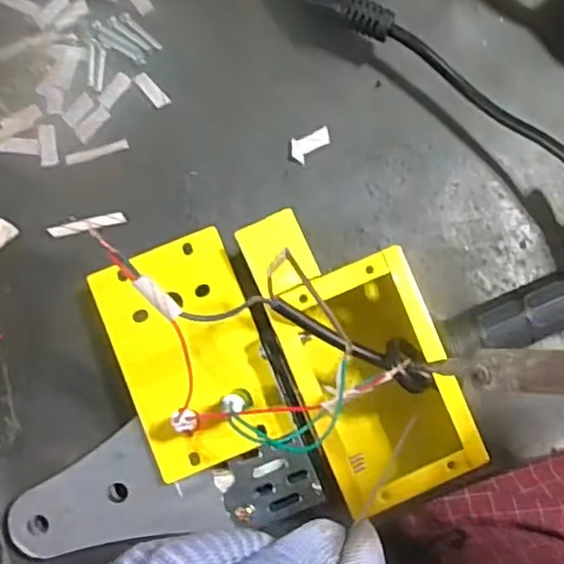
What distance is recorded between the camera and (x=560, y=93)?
0.321 meters

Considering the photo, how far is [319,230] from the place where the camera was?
12.02 inches

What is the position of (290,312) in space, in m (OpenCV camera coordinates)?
(0.005, 0.014, 0.252)

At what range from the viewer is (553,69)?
0.322m

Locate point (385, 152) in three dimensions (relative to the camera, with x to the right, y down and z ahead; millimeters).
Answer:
(54, -62, 315)

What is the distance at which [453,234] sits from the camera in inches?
12.07

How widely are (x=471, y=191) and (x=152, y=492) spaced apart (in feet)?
0.681

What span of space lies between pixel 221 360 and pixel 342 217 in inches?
3.65

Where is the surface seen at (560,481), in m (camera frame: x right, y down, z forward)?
(0.205, 0.146, 0.420)

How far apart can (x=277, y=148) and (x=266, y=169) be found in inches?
0.44

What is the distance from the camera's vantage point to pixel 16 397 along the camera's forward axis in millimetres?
293

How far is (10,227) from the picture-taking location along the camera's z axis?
0.307m

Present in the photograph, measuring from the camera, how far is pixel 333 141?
1.029ft

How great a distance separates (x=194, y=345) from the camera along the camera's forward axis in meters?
0.271

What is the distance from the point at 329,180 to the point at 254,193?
37 mm

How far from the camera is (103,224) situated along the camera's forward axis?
0.305 meters

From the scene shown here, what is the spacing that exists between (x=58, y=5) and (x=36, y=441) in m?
0.202
